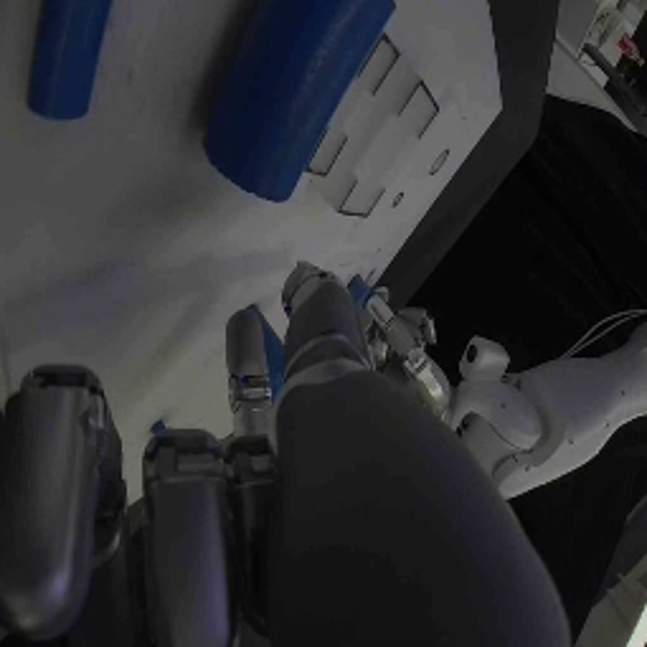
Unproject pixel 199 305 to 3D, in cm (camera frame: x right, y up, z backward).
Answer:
(-6.3, 0.8, -17.0)

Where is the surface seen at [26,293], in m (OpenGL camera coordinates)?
(-0.094, 0.012, -0.086)

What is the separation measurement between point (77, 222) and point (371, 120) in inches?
5.12

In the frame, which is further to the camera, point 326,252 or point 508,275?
point 508,275

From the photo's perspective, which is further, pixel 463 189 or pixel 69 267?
pixel 463 189

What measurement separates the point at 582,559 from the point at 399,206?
1315mm

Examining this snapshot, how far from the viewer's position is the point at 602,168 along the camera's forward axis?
1.137 metres

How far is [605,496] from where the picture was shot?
966 mm

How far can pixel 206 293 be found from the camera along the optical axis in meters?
0.169

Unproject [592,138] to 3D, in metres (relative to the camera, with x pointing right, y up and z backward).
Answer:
(1.146, 0.701, -1.175)

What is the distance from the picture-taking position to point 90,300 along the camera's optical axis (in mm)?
112

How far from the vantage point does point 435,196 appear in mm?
395

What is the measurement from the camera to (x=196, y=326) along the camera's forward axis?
7.07 inches

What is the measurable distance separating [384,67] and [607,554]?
151.7 centimetres

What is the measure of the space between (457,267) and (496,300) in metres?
0.151

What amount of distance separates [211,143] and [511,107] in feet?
1.376

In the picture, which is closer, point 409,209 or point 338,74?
point 338,74

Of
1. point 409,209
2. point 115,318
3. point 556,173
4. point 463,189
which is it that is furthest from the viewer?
point 556,173

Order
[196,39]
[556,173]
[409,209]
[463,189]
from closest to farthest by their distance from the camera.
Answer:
[196,39], [409,209], [463,189], [556,173]

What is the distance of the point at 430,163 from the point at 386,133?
143 mm

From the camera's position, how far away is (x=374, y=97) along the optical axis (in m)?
0.149

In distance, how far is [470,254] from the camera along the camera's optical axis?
1082 mm

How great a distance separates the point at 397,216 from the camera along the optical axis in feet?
1.095
